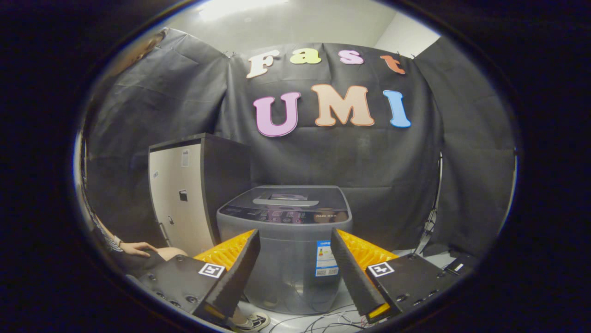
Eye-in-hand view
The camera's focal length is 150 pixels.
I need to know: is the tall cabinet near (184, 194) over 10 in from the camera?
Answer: Yes
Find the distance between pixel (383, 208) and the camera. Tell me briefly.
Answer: In camera coordinates, pixel (383, 208) has a depth of 30.5 in.
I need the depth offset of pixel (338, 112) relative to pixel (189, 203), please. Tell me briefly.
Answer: Depth-wise, pixel (338, 112) exceeds pixel (189, 203) by 15.6 in.
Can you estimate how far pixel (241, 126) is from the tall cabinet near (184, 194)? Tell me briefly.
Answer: The distance separating the tall cabinet near (184, 194) and pixel (241, 126) is roughly 25.7 in.
